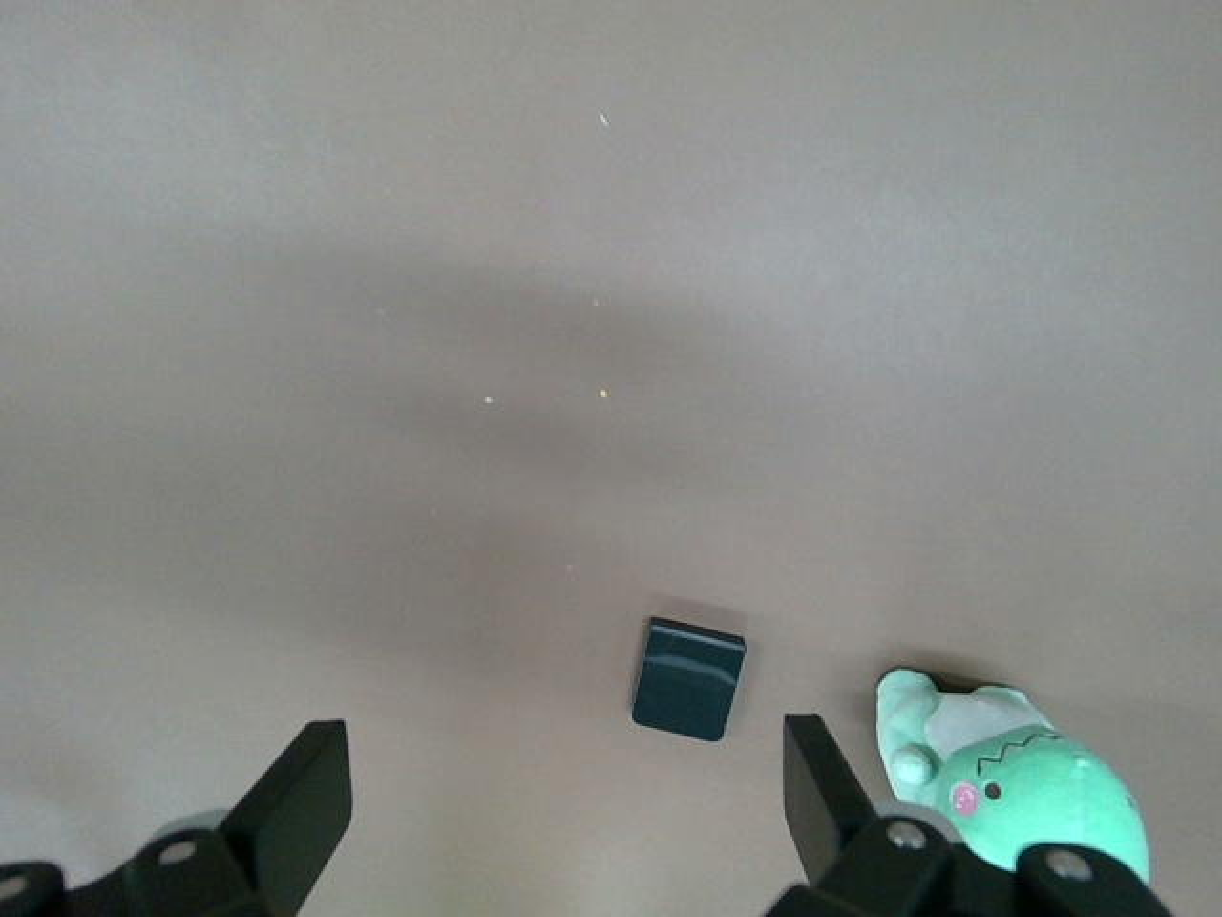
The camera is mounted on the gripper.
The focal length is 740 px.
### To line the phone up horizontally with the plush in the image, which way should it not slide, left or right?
left

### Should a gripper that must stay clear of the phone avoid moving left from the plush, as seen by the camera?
yes

